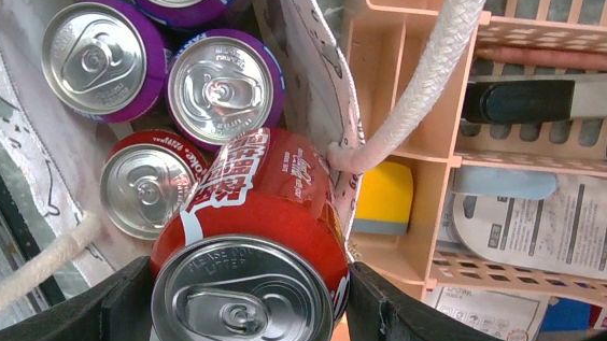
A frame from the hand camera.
(1) Compute the depth of the red Coke can at (x=249, y=261) in camera coordinates. In centimetres, please. Leave out the unit.
Solution: 11.8
(2) the purple can at (x=106, y=56), width
In centimetres, please. Leave out the unit.
Solution: 6.2
